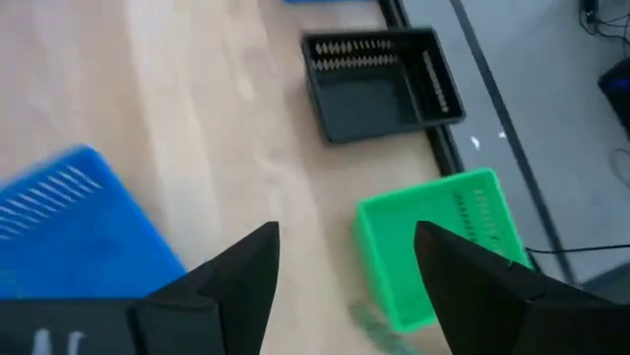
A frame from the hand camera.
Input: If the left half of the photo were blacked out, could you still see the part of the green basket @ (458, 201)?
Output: yes
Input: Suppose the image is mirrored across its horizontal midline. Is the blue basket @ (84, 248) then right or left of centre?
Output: left
